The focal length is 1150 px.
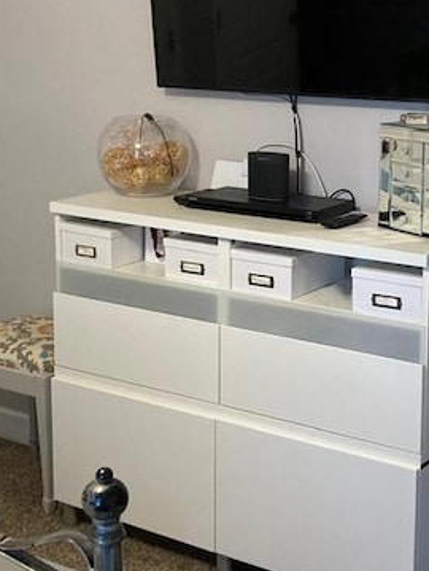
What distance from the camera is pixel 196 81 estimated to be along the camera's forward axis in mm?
3458

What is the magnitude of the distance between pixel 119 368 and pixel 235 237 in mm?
570

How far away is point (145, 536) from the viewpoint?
3.50m

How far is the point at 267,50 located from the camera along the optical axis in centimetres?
326

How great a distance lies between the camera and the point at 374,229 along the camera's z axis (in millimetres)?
3009

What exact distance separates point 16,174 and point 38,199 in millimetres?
127

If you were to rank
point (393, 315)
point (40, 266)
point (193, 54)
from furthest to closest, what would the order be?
point (40, 266) > point (193, 54) > point (393, 315)

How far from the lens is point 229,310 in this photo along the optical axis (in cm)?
312

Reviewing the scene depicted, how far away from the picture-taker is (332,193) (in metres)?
3.33

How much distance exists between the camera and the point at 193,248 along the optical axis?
317cm

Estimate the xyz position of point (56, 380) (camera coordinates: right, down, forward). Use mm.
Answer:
(-468, 281, 3504)

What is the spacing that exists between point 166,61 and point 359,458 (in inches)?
53.8

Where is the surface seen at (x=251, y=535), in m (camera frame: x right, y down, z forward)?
(0.10, 0.67, 3.16)

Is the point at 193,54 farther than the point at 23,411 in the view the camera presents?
No

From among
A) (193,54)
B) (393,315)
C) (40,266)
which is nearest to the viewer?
(393,315)

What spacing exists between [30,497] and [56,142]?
3.85 feet

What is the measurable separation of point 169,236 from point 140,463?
66 centimetres

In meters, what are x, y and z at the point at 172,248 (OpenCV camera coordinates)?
(-0.12, -0.10, 3.20)

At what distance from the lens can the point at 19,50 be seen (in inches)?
156

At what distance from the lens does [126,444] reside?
11.1 ft

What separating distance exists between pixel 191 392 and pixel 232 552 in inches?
17.7
